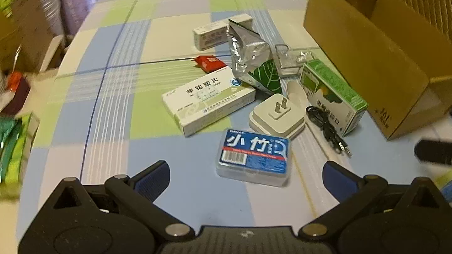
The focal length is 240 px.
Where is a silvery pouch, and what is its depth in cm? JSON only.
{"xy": [253, 65], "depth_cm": 34.1}
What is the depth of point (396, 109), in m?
0.288
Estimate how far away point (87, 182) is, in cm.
24.3
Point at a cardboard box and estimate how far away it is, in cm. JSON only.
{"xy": [405, 68], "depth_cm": 25.8}
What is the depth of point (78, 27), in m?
1.311
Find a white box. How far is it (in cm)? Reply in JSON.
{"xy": [206, 99], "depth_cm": 32.1}
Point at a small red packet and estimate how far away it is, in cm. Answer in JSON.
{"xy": [210, 64], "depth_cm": 37.9}
